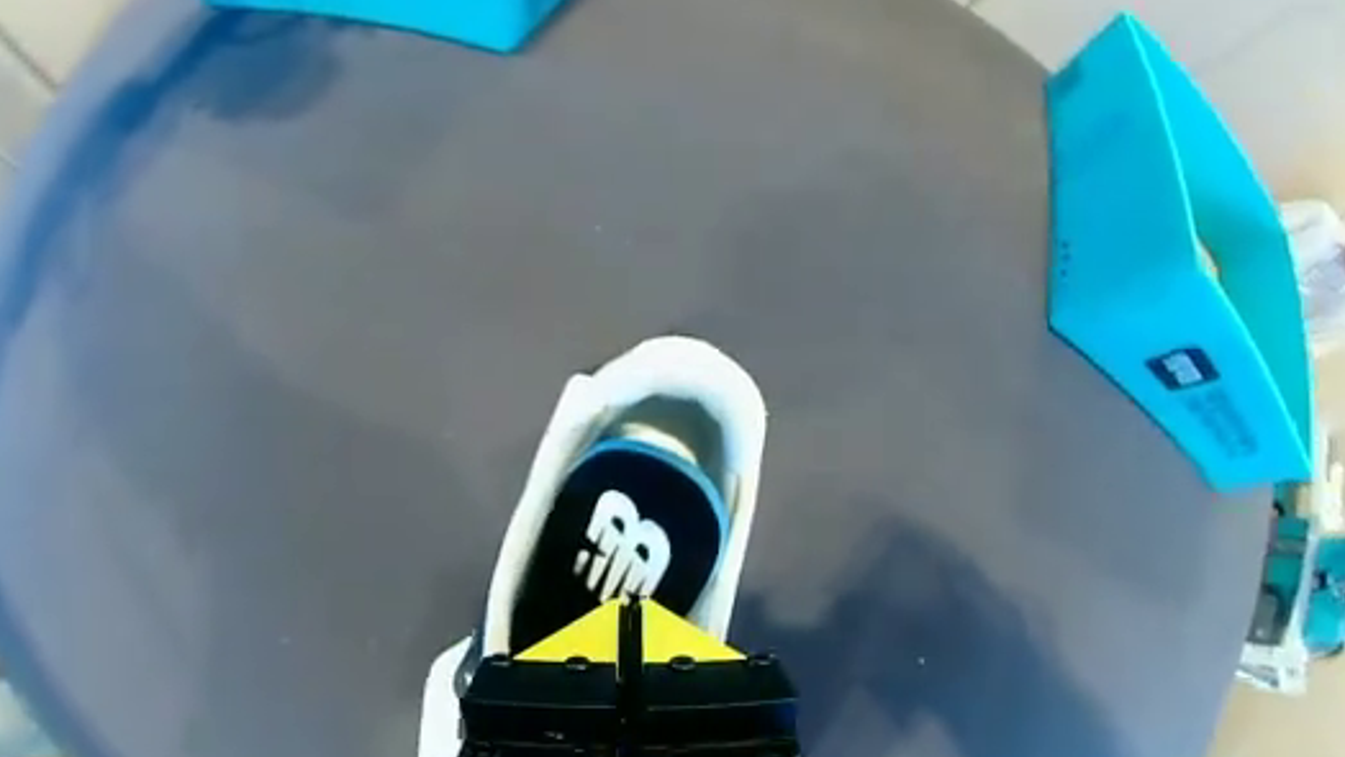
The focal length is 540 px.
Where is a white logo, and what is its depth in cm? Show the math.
Location: (627, 550)
Edges: (589, 535), (663, 572)
Apparent size = √((663 - 589)² + (572 - 535)²) = 83 px
Actual size ≈ 2.5 cm
Distance = focal length · actual size / apparent size = 540 · 2.5 / 83 = 16.3 cm
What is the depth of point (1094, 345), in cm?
28.3
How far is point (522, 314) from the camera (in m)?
0.26
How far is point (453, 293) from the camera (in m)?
0.26
